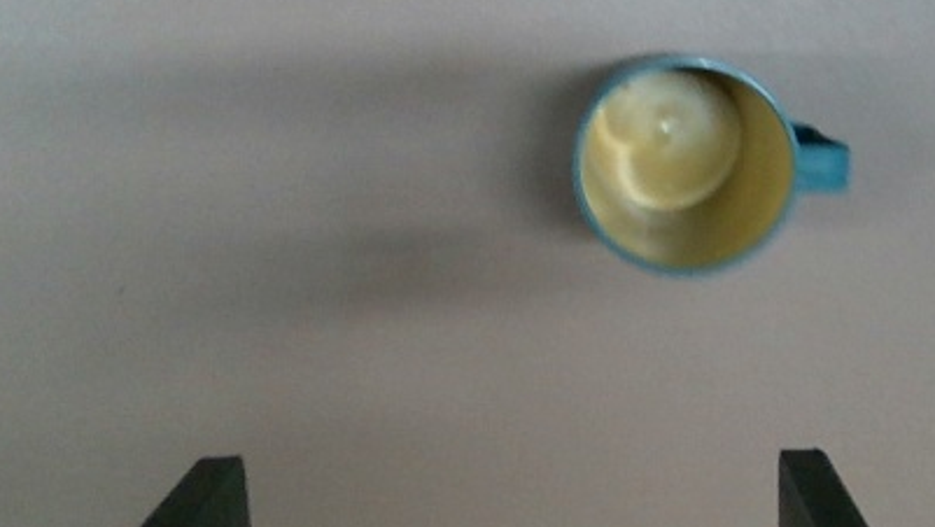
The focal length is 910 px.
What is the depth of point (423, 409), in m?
0.449
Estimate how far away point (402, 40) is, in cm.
42.3
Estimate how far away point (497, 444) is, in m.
0.451
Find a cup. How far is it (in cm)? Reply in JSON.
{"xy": [693, 166], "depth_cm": 42.6}
